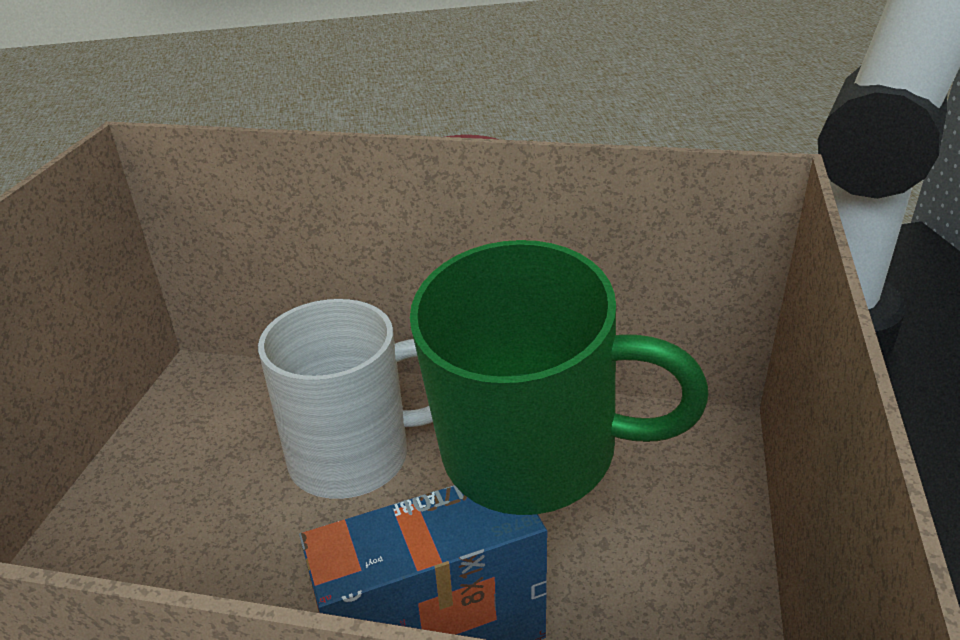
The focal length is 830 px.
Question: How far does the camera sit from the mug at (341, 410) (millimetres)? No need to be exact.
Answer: approx. 426 mm

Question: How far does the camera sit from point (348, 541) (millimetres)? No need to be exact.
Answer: approx. 341 mm

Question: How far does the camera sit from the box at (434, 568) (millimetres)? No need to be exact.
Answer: approx. 329 mm

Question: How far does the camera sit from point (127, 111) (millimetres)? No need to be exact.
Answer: approx. 3514 mm

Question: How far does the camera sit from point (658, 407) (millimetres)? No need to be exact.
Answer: approx. 514 mm

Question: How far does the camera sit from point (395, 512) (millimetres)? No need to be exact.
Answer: approx. 352 mm

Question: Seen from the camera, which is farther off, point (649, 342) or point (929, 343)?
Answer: point (929, 343)

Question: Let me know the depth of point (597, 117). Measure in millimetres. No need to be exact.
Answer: approx. 3264 mm

